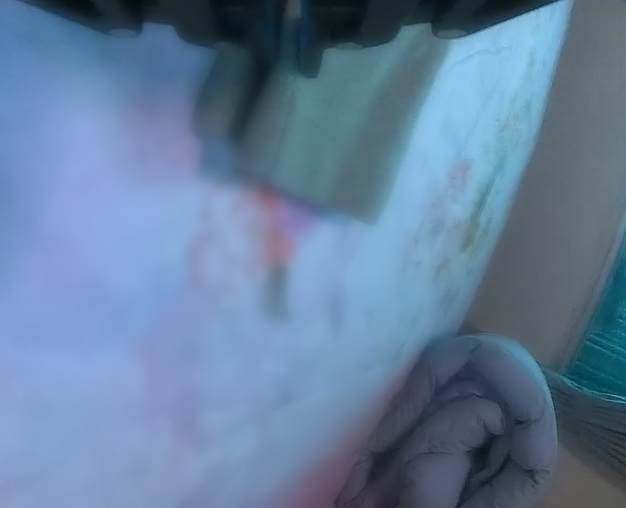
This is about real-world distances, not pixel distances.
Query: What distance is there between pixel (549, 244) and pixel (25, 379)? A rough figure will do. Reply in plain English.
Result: Close to 1821 mm.
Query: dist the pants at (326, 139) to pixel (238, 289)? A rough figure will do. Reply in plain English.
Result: Just about 80 mm.
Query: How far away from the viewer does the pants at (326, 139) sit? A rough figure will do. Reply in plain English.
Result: 177 mm from the camera.
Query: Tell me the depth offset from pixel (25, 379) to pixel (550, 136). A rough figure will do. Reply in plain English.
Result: Estimated 1519 mm.
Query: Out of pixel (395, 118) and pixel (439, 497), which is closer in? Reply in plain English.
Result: Pixel (395, 118) is closer.
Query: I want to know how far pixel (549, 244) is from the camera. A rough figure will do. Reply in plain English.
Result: Roughly 1655 mm.
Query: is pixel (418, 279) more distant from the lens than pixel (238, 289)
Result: Yes
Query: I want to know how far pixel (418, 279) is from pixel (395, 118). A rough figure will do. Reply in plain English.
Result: Looks like 349 mm.
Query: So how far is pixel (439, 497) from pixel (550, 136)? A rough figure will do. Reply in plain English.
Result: Straight line: 1431 mm.
